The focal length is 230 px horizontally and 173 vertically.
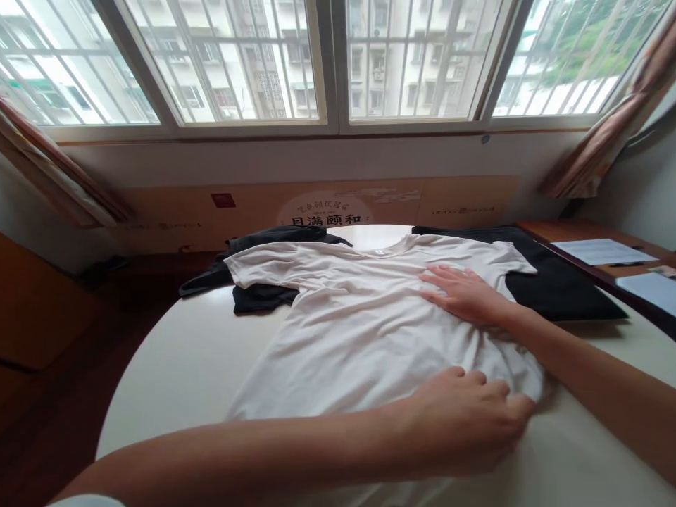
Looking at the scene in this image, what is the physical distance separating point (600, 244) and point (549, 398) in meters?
1.31

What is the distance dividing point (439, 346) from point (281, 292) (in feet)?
0.94

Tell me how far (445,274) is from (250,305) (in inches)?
14.32

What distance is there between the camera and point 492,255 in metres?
0.45

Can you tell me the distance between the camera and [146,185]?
1146 millimetres

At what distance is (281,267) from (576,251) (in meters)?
1.28

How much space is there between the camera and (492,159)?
3.882ft

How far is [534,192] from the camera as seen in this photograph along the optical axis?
130.6cm

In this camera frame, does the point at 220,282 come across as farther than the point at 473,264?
Yes

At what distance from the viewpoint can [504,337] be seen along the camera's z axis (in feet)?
1.00

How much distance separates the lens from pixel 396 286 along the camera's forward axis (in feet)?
1.39

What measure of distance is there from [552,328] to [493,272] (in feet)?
0.56

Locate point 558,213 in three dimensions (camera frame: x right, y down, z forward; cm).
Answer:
(144.4, -34.7, 139.2)

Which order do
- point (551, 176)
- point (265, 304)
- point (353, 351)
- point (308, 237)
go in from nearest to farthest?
point (353, 351) < point (265, 304) < point (308, 237) < point (551, 176)

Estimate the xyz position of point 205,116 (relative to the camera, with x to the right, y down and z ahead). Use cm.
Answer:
(-77.1, -106.7, 137.2)

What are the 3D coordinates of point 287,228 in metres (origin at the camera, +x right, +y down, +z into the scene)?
(-0.124, -0.081, 0.562)

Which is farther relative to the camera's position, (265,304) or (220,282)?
(220,282)

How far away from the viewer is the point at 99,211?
117.0cm

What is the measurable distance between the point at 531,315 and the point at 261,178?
130.4 centimetres

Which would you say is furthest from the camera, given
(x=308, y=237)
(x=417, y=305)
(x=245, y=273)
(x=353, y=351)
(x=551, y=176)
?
(x=551, y=176)

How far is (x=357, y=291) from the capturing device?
41.8 centimetres

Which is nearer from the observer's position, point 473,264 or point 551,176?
point 473,264

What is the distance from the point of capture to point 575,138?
1.09 metres
